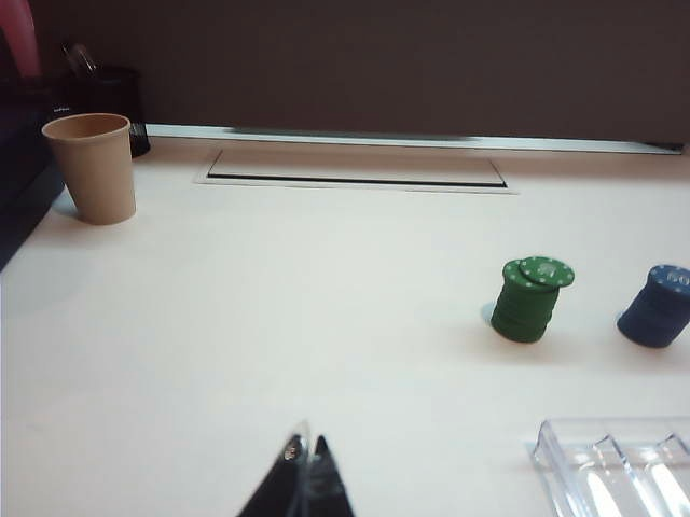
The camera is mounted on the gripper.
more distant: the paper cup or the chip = The paper cup
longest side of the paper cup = 109 millimetres
